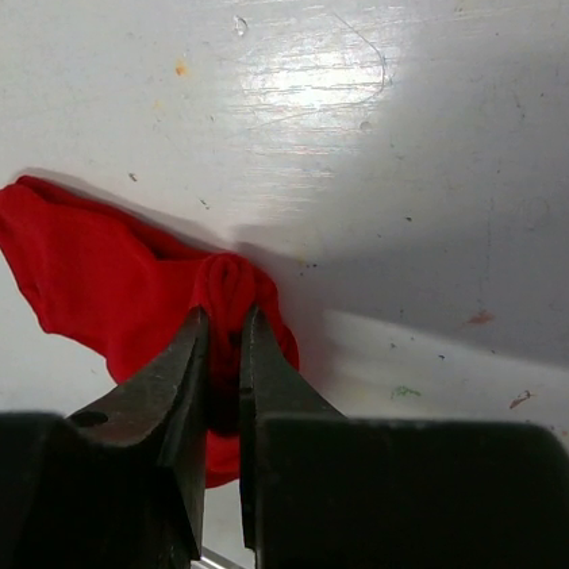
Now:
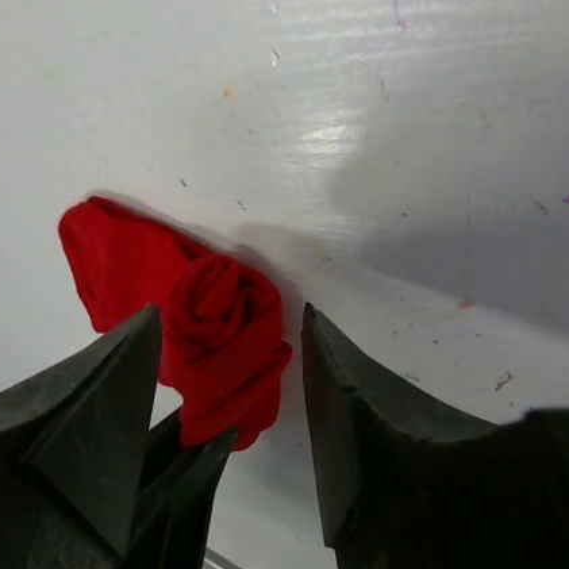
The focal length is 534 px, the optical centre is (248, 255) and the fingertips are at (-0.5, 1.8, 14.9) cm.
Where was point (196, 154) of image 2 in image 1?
[146, 144]
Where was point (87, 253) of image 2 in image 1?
[23, 243]
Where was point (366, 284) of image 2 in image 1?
[360, 294]
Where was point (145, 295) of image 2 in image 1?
[99, 291]
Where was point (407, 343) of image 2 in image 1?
[407, 357]
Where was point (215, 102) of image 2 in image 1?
[165, 81]
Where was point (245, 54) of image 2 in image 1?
[201, 20]
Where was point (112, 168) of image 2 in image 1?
[45, 158]
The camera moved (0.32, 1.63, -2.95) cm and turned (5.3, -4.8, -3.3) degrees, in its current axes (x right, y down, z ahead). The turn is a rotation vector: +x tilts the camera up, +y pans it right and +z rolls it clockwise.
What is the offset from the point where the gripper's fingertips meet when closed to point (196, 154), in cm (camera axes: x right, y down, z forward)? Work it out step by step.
In image 1: (146, 144)
Lens distortion: small
With the camera's turn undone = (146, 144) rotated by (-5.3, 4.8, 3.3) degrees = (198, 191)
Parallax in y = 191 - 154 = 37 px
Pixels from centre = 191 - 255 = -64 px
Depth = (focal length × move down - pixels from centre × move ahead) / parallax = (534 × 1.63 - (-64) × (-2.95)) / 37 = (870.42 - 188.8) / 37 = 681.62 / 37 = 18.4 cm
Right of the camera = (x - centre x) × depth / focal length = (196 - 248) × 18.4 / 534 = -1.8 cm
Down from the camera = (y - centre y) × depth / focal length = (154 - 255) × 18.4 / 534 = -3.5 cm
Offset = (right, down, depth) - fingertips = (-1.8, -3.5, 18.4) - (-0.5, 1.8, 14.9) = (-1.3, -5.3, 3.5) cm
Between the fingers? no
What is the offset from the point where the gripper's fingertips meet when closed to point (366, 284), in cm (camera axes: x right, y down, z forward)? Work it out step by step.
In image 1: (360, 294)
Lens distortion: small
With the camera's turn undone = (360, 294) rotated by (-5.3, 4.8, 3.3) degrees = (405, 353)
Parallax in y = 353 - 284 = 69 px
Pixels from centre = 353 - 255 = 98 px
Depth = (focal length × move down - pixels from centre × move ahead) / parallax = (534 × 1.63 - 98 × (-2.95)) / 69 = (870.42 - (-289.1)) / 69 = 1159.52 / 69 = 16.8 cm
Right of the camera = (x - centre x) × depth / focal length = (366 - 248) × 16.8 / 534 = 3.7 cm
Down from the camera = (y - centre y) × depth / focal length = (284 - 255) × 16.8 / 534 = 0.9 cm
Offset = (right, down, depth) - fingertips = (3.7, 0.9, 16.8) - (-0.5, 1.8, 14.9) = (4.2, -0.9, 1.9) cm
Between the fingers? no
